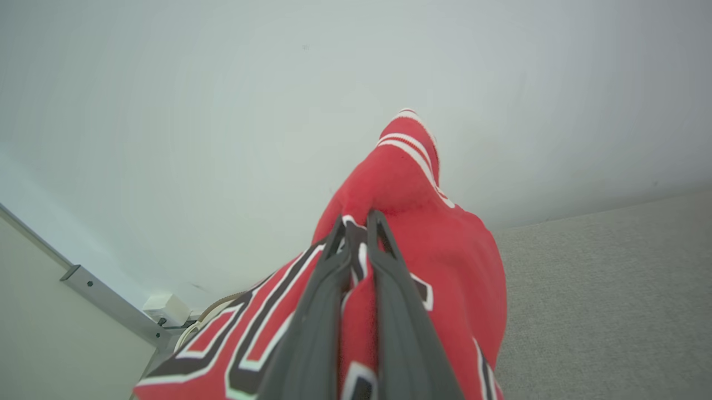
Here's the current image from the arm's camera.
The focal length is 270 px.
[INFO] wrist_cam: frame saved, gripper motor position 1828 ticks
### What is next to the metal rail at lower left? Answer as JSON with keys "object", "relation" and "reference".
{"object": "small white box", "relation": "next to", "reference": "metal rail"}

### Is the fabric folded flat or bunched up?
The fabric is bunched up in the gripper.

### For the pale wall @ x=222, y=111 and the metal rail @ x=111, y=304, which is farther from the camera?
Looks like the metal rail.

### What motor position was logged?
1828 ticks

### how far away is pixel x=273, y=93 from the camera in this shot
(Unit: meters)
Somewhere near 0.364 meters.

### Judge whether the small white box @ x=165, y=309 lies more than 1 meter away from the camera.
No.

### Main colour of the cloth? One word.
Red

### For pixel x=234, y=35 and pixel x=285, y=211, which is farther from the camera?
Pixel x=285, y=211, I'd say.

